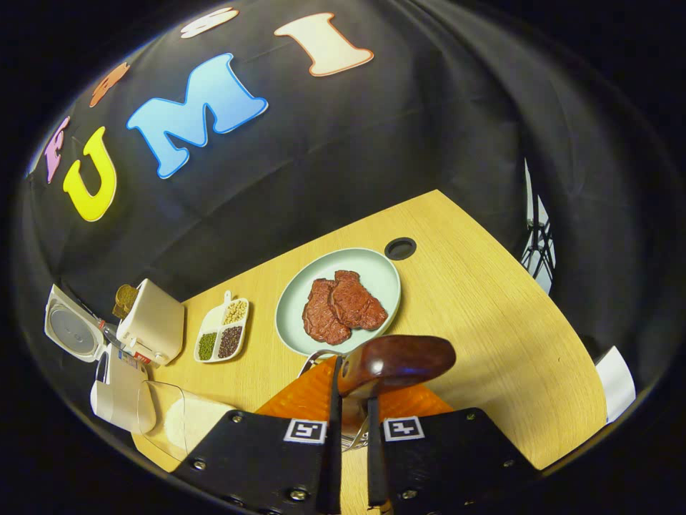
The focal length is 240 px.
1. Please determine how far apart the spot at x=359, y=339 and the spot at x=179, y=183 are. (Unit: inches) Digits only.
23.9
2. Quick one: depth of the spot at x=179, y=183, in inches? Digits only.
18.4
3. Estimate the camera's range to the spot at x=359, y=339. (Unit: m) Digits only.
0.268
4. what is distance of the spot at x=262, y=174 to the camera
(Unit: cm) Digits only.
50.2
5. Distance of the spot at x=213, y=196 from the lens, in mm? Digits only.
512
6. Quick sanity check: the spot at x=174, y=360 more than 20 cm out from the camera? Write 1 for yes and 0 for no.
1
